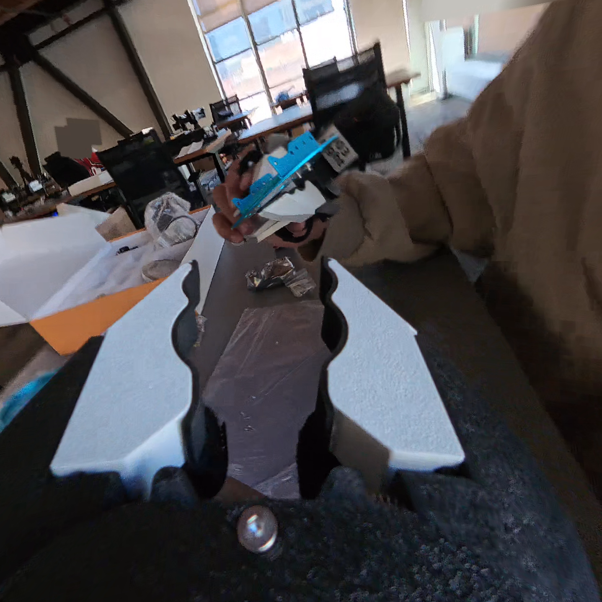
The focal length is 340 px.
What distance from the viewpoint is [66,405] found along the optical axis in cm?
6.7

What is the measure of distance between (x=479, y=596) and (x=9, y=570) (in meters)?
0.06

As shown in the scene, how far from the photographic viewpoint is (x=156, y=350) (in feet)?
0.27

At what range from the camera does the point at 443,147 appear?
0.40 m

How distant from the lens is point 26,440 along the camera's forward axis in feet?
0.20

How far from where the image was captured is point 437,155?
0.41m

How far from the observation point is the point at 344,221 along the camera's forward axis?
407 millimetres

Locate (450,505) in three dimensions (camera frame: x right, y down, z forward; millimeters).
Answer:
(24, 34, 60)

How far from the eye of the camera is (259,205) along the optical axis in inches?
7.29

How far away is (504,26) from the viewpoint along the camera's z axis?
324.1 cm

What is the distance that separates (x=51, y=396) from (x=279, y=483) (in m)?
0.27

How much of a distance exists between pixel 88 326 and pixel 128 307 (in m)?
0.09

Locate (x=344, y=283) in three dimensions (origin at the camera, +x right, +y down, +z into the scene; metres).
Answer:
(0.014, -0.006, 0.117)

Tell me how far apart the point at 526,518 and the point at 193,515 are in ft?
0.17

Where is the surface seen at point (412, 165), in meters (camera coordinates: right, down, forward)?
(0.133, -0.168, 0.428)

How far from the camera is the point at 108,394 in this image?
7.1 centimetres

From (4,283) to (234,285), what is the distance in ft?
1.77

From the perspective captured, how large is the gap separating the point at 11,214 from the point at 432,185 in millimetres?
4478
